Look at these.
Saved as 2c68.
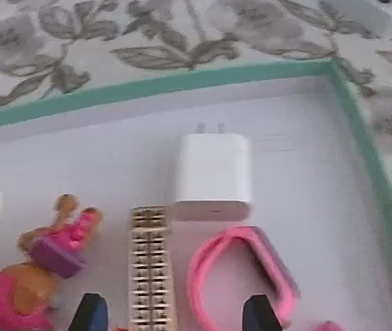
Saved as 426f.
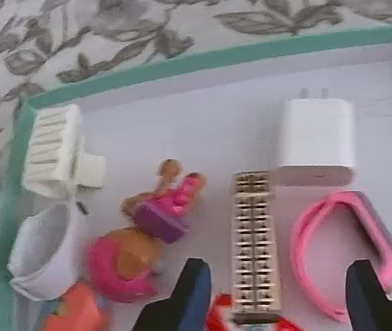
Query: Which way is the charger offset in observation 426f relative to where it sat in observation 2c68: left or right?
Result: right
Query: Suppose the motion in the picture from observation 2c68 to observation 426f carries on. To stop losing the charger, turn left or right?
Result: right
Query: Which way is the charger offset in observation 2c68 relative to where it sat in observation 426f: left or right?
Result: left
